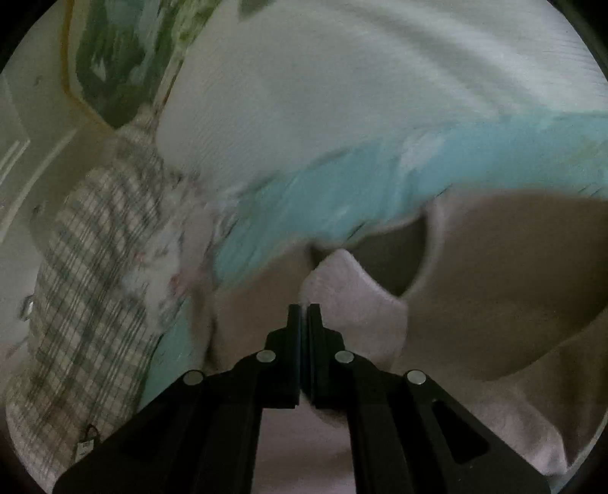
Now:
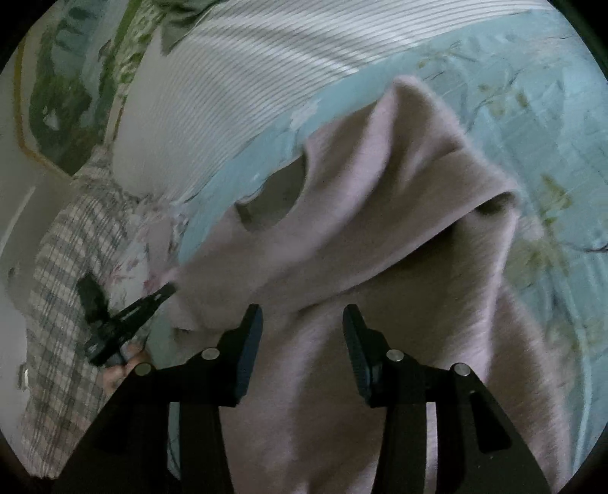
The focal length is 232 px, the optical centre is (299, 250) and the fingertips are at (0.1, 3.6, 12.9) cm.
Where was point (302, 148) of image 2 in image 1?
[421, 209]
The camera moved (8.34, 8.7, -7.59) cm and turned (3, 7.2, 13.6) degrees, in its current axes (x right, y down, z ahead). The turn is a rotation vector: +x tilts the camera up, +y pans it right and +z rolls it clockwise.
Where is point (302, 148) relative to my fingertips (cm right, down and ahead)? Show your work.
In image 1: (421, 209)
Lens distortion: too large to triangulate
Depth ≈ 31.5 cm
Right of the camera ≈ 0.4 cm
Down from the camera ≈ -14.9 cm
From the fingertips = (right, down, depth) − fingertips = (0.4, -14.9, 31.5) − (0.1, 3.6, 12.9) = (0.3, -18.5, 18.6) cm
Is that point where the fingertips would close? no
